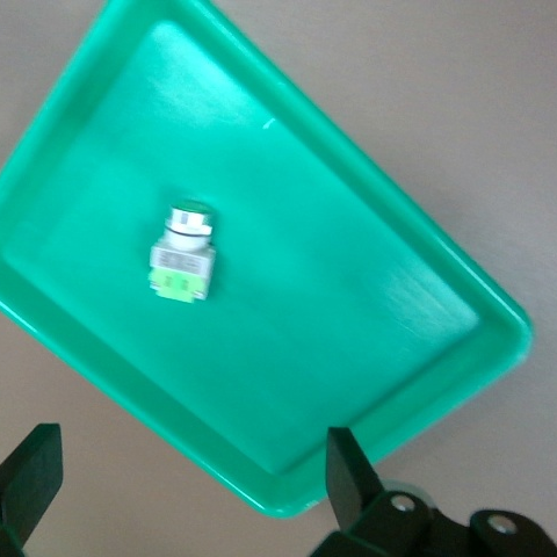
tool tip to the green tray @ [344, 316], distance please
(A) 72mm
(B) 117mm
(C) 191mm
C

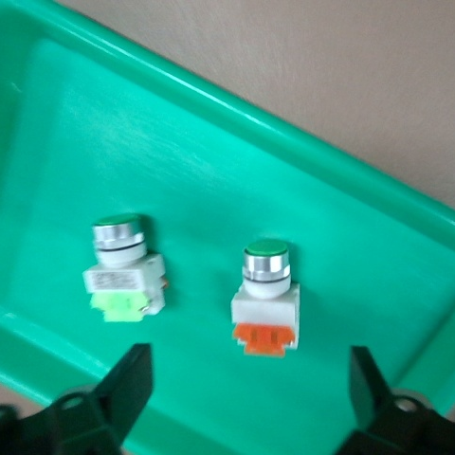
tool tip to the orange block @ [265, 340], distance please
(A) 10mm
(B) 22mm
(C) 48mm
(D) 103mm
C

